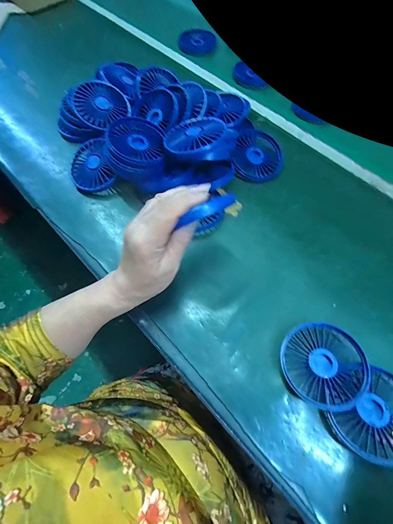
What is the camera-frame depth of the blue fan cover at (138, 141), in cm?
38.0
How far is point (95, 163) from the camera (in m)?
0.398
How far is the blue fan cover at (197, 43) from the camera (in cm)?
61.4
